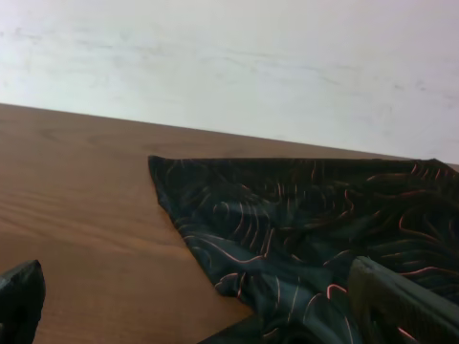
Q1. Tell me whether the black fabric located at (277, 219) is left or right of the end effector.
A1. Right

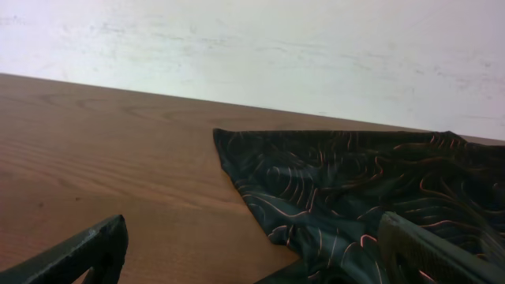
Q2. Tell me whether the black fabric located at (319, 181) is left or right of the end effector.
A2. Right

